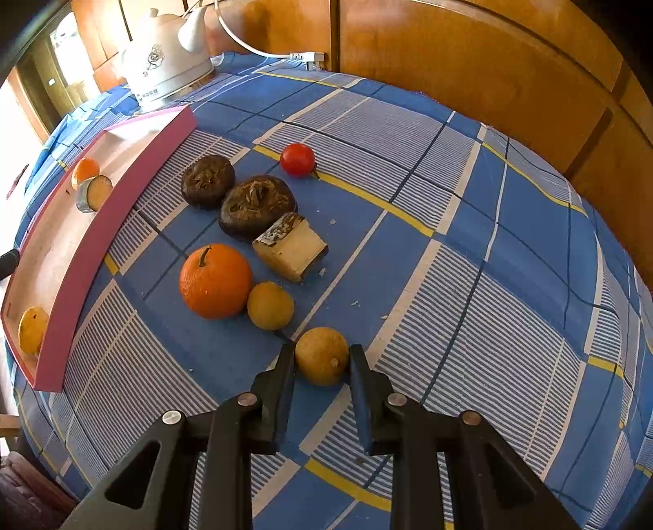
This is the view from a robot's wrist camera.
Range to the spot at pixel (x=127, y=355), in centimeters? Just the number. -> 12.1
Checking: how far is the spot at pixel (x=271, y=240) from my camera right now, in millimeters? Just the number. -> 118
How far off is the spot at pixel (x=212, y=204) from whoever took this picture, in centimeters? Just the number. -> 15.8
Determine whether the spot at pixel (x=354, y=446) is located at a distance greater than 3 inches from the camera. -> Yes
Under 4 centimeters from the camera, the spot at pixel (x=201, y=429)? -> No
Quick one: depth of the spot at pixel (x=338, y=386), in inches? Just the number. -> 4.7
